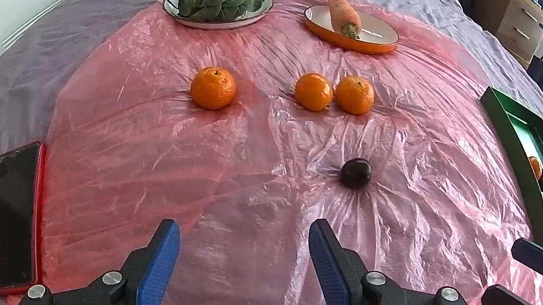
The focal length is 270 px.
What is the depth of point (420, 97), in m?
0.292
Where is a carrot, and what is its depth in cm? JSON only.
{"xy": [345, 12], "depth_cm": 36.5}
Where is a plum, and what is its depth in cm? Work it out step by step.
Location: (356, 172)
Endpoints: (355, 158), (355, 189)
Size in pixels = 189 - 158 = 31 px
True size ≈ 2.6 cm
Distance = focal length · true size / size in pixels = 270 · 2.6 / 31 = 22.6 cm
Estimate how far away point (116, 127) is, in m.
0.239
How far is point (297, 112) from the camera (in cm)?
26.9
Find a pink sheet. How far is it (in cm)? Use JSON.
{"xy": [241, 166], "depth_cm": 22.0}
